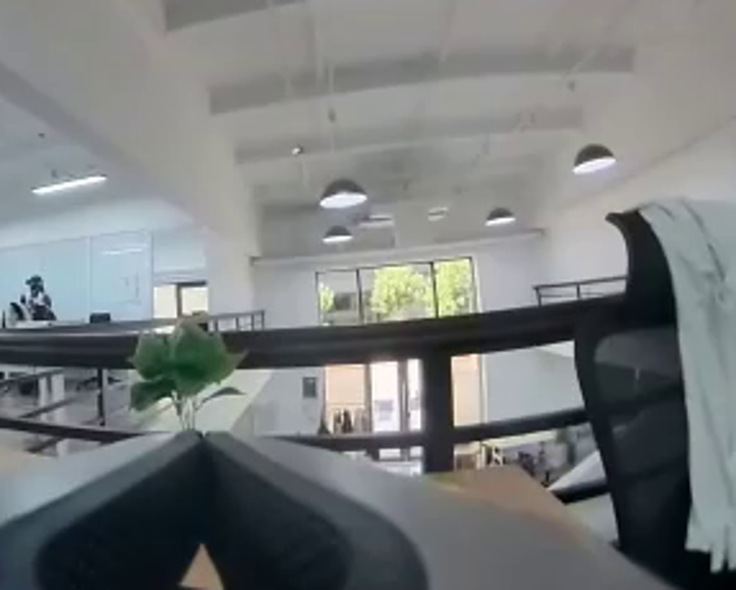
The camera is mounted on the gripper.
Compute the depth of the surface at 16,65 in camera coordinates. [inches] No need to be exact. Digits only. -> 39
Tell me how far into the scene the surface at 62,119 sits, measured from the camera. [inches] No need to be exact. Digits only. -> 58
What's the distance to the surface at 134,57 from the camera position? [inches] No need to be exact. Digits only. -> 85
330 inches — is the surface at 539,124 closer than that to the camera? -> Yes
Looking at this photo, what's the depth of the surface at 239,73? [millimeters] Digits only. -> 3657
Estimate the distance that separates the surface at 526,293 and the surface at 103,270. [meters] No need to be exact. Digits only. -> 6.51
